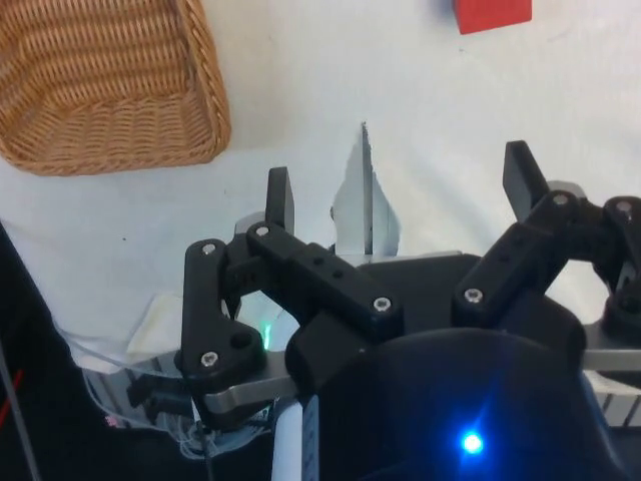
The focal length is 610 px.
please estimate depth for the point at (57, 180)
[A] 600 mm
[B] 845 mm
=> [A] 600 mm
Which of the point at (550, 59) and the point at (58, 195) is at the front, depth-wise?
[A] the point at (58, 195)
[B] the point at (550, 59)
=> [B] the point at (550, 59)
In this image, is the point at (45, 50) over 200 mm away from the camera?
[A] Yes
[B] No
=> [A] Yes
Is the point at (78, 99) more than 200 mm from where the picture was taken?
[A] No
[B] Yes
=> [B] Yes
